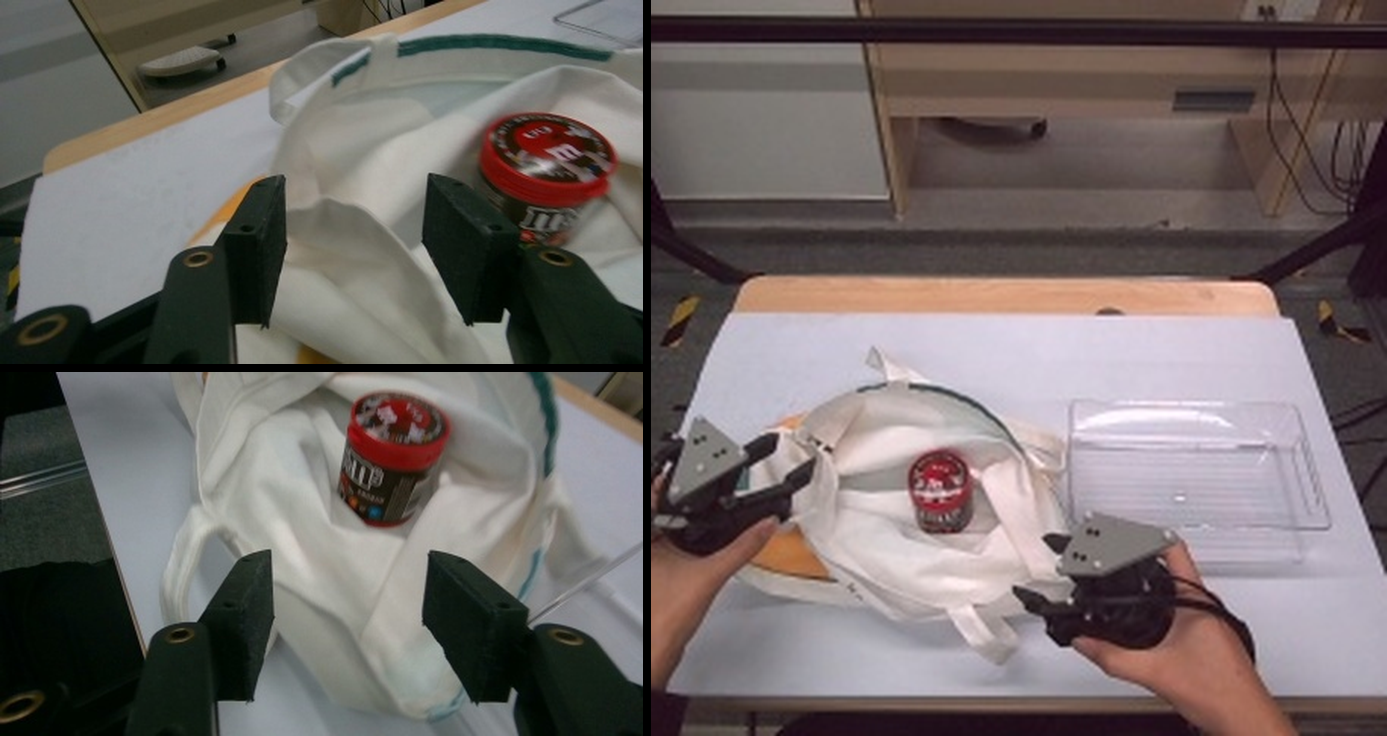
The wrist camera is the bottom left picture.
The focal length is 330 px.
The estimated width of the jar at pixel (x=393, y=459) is 6 cm.
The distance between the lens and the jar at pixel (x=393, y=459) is 20 cm.
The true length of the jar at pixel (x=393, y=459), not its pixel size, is 9 cm.
